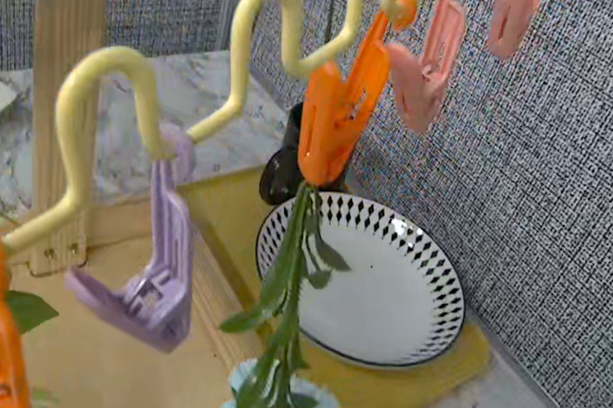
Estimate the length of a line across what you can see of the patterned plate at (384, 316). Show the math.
Physical size ≈ 15.4 cm
Edge pixels: (370, 366), (400, 215)
Size in the image = √((400 − 370)² + (366 − 215)²) = 154 px
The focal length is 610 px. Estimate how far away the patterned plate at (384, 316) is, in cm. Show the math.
Distance from the camera = focal length × physical size / size in the image = 610 × 15.4 / 154 = 61.0 cm
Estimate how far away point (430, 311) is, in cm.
58.1
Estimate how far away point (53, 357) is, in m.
0.50
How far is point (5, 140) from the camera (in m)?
0.71
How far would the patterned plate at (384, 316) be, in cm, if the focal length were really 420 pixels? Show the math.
Distance from the camera = focal length × physical size / size in the image = 420 × 15.4 / 154 = 42.0 cm
